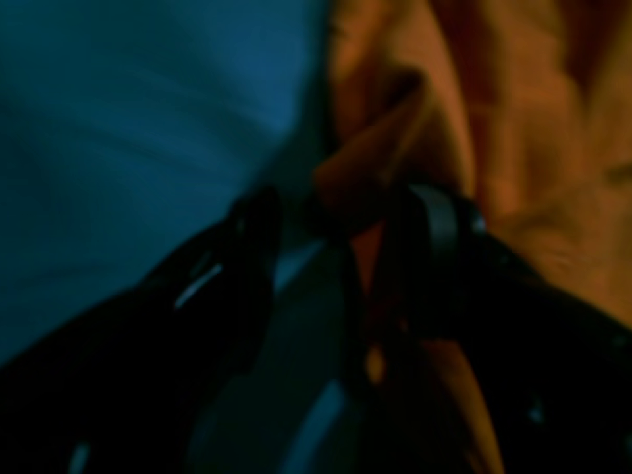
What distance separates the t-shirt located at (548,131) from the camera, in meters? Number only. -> 0.126
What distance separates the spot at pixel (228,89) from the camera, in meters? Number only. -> 0.106
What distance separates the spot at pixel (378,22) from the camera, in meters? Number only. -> 0.112
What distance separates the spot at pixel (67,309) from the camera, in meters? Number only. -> 0.100
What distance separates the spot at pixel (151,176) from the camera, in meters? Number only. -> 0.103
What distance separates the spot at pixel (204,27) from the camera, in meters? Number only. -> 0.104
